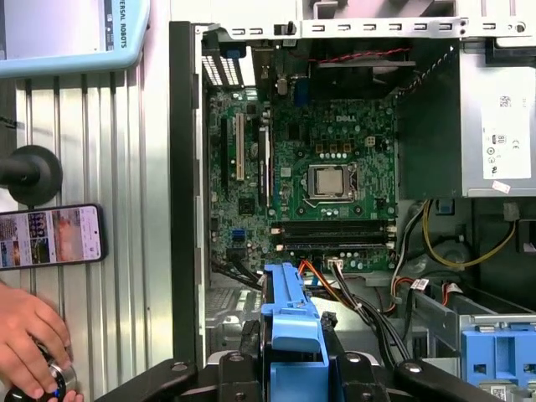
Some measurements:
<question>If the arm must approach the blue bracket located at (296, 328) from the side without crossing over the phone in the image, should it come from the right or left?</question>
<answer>right</answer>
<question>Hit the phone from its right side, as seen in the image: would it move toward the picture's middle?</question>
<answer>no</answer>
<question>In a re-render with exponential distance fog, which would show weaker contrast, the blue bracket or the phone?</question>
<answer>the phone</answer>
